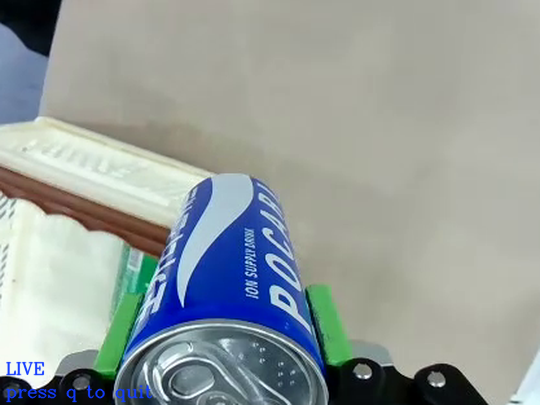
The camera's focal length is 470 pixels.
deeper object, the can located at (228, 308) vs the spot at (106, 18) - the spot at (106, 18)
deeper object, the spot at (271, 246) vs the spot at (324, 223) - the spot at (324, 223)
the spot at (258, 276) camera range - 4.8 inches
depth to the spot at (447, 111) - 16.3 inches
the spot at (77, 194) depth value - 9.4 inches
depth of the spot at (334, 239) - 17.6 inches
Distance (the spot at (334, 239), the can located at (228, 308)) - 13.7 inches
